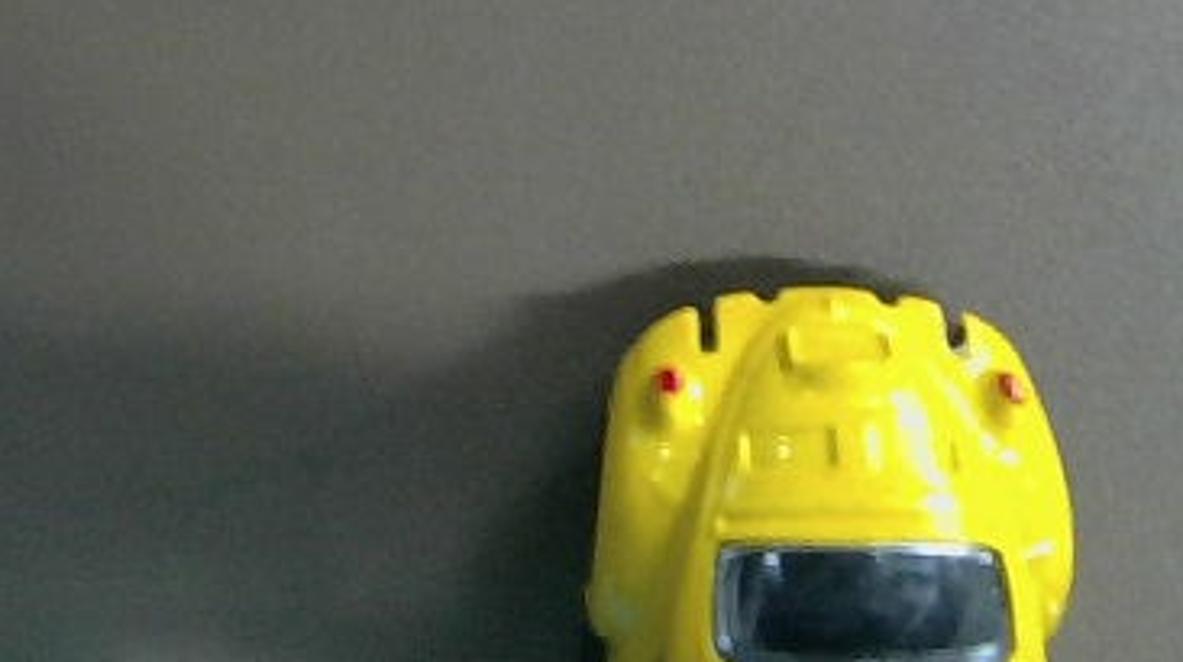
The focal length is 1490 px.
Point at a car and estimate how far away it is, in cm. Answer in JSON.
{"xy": [835, 531], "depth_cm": 13.1}
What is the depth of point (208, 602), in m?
0.166
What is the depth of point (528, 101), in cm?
15.3
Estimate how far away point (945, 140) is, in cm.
15.4
